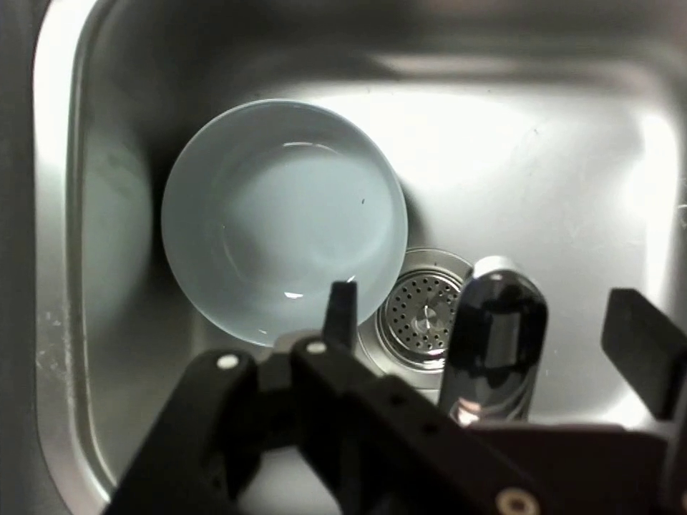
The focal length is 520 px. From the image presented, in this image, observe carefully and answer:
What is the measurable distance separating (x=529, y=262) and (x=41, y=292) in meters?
0.35

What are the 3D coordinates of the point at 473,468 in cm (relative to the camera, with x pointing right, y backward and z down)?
(1.8, -7.4, 3.0)

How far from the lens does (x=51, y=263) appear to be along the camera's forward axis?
32.3 cm

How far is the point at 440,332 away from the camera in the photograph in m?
0.44

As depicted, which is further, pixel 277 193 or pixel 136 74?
pixel 277 193

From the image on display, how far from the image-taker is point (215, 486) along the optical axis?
8.5cm

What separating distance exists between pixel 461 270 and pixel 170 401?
35.8 centimetres

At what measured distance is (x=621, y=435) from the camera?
0.301 ft

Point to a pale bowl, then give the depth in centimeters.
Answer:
(283, 214), 45.2 centimeters

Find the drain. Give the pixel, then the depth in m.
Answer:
(426,315), 0.440 m

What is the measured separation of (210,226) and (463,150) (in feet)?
0.71

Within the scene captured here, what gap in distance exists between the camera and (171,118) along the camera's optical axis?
0.40m

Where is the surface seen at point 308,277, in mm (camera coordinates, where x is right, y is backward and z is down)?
(-29, -453, 17)

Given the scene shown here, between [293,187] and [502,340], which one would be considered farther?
[293,187]

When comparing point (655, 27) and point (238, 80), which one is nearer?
point (655, 27)

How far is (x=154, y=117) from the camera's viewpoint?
0.38m

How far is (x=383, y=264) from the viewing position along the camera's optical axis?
0.42 meters

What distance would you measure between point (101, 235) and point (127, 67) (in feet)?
0.35

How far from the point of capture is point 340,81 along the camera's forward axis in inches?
17.07
